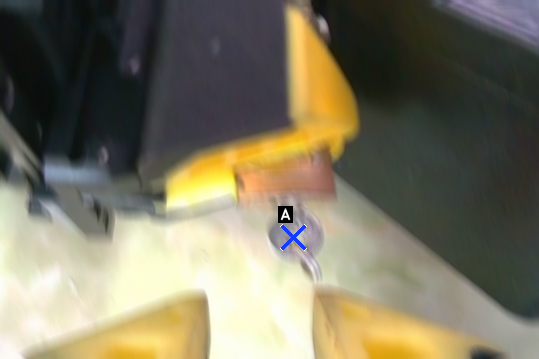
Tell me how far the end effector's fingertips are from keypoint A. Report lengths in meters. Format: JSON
{"estimate_m": 0.036}
